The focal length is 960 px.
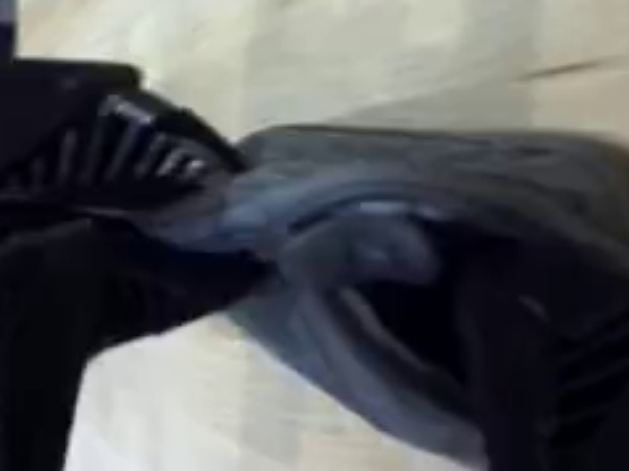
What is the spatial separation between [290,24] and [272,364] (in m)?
0.144

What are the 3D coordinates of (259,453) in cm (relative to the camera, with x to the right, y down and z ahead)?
(-2.4, 9.4, 42.3)

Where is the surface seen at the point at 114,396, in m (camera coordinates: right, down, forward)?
(-0.130, 0.104, 0.627)

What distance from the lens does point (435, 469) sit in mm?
306

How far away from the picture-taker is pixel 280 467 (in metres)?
0.404

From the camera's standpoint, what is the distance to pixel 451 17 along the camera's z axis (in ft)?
0.972

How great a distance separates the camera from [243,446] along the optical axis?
0.438 meters

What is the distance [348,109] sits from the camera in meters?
0.354

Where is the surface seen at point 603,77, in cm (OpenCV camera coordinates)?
(7.1, -3.9, 24.0)

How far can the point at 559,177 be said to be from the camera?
22.6 centimetres

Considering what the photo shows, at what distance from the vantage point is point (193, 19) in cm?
50.2

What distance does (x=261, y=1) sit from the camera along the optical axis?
422 millimetres

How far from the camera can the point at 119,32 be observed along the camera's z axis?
0.626 m
